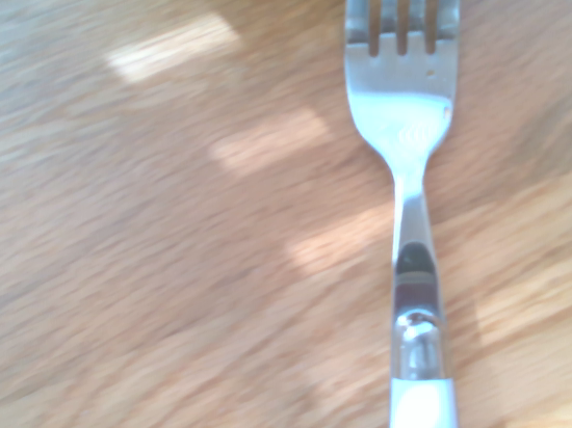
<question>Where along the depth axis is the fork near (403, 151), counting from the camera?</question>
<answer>13.1 centimetres.</answer>
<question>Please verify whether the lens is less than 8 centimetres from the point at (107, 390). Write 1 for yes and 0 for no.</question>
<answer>0</answer>
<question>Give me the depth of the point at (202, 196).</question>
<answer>13.3 centimetres.</answer>
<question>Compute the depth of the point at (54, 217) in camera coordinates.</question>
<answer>13.2 centimetres.</answer>
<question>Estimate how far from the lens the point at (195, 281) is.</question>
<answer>13.2 centimetres.</answer>
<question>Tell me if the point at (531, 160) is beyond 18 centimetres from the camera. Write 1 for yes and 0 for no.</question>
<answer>0</answer>
